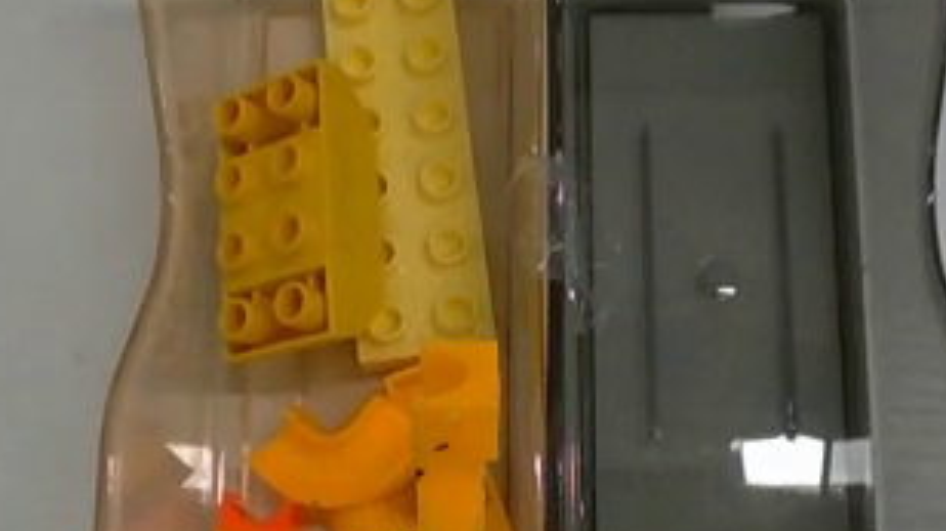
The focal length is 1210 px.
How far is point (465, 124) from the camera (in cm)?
28.1
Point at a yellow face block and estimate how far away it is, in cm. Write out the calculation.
Position in the image: (296, 136)
Endpoints: (293, 73), (305, 346)
Size in the image = √((305 − 293)² + (346 − 73)²) = 273 px
True size ≈ 6.2 cm
Distance from the camera = focal length × true size ÷ size in the image = 1210 × 6.2 ÷ 273 = 27.5 cm
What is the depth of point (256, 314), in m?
0.259
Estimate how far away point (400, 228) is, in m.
0.275
